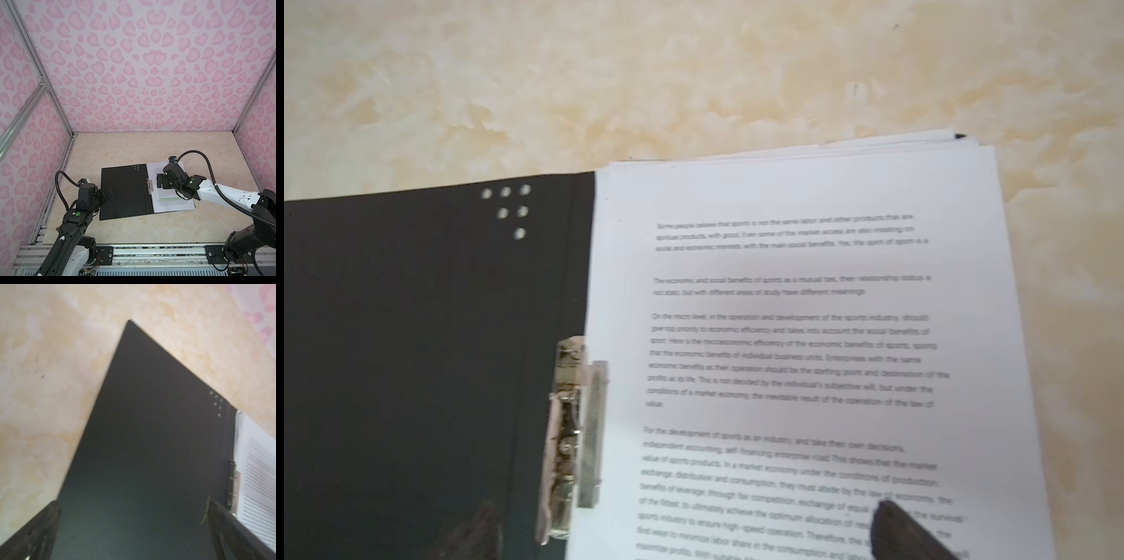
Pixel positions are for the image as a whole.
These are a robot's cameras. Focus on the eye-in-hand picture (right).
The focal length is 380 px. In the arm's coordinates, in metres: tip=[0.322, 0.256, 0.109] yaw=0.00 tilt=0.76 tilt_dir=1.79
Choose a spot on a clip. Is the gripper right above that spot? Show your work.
Clip: pixel (567, 437)
Going straight down, the gripper lands at: (719, 472)
Offset right in the image ≈ -0.082 m
Offset up in the image ≈ 0.014 m
Image right, in the arm's axes = (cos(yaw), sin(yaw)) = (cos(0.00), sin(0.00)) = (1.000, 0.000)
Image up, in the arm's axes = (-sin(yaw), cos(yaw)) = (0.000, 1.000)
Move = offset right · image right + offset up · image up = -0.082 · (1.000, 0.000) + 0.014 · (0.000, 1.000) = (-0.082, 0.014) m
Target = tip + move = (0.322, 0.256) + (-0.082, 0.014) = (0.240, 0.270) m
Distance to move = √((-0.082)² + 0.014²) = 0.083 m
Lined up (within 0.02 m)? 0.083 ≥ 0.02, so no
